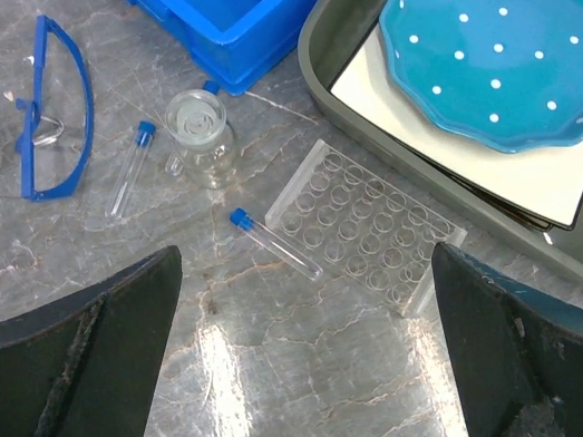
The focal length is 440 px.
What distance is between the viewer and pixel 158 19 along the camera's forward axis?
1.193ft

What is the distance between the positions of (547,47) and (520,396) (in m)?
0.340

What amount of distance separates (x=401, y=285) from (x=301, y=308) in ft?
0.264

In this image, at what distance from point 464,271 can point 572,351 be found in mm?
50

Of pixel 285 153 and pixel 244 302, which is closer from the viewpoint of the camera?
pixel 244 302

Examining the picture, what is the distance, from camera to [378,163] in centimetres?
36.3

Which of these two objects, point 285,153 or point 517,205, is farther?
point 285,153

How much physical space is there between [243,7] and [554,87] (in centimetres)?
27.5

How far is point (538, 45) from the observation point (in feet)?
1.097

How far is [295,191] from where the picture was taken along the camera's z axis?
35.4cm

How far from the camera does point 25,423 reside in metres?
0.072

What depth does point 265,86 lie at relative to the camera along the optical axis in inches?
15.04

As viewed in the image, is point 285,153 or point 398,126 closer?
point 398,126

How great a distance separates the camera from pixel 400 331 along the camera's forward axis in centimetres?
33.6

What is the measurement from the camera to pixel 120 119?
0.373 meters

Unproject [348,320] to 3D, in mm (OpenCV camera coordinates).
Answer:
(44, 78, 338)

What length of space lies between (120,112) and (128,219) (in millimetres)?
95

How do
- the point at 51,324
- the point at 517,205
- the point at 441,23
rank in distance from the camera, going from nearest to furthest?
the point at 51,324, the point at 517,205, the point at 441,23

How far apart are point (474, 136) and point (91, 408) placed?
291 mm

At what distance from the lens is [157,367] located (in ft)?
0.428

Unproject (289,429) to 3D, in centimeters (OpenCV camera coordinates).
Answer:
(-0.1, 15.3, 32.0)

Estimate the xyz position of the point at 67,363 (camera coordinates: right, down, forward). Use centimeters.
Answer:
(-4.2, 2.7, 8.4)

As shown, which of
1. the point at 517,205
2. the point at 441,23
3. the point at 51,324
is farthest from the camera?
the point at 441,23
